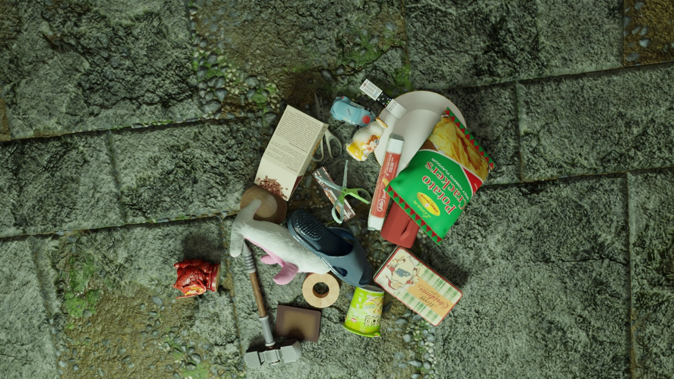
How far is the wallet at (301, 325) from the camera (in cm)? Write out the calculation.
Endpoints: (276, 320), (319, 327)
Actual span ≈ 11.4 cm
Apparent span = √((319 - 276)² + (327 - 320)²) = 44 px
Focal length ≈ 480 px
Depth = focal length × actual span / apparent span = 480 × 11.4 / 44 = 124.4 cm
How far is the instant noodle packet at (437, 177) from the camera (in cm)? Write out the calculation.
Endpoints: (469, 131), (386, 239)
Actual span ≈ 31.2 cm
Apparent span = √((469 - 386)² + (239 - 131)²) = 136 px
Depth = focal length × actual span / apparent span = 480 × 31.2 / 136 = 110.1 cm
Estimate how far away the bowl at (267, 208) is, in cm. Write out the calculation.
Endpoints: (242, 195), (285, 217)
Actual span ≈ 11.9 cm
Apparent span = √((285 - 242)² + (217 - 195)²) = 48 px
Depth = focal length × actual span / apparent span = 480 × 11.9 / 48 = 119.0 cm
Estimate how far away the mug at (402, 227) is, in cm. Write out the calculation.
Endpoints: (400, 206), (385, 239)
Actual span ≈ 8.6 cm
Apparent span = √((400 - 385)² + (239 - 206)²) = 36 px
Depth = focal length × actual span / apparent span = 480 × 8.6 / 36 = 114.7 cm
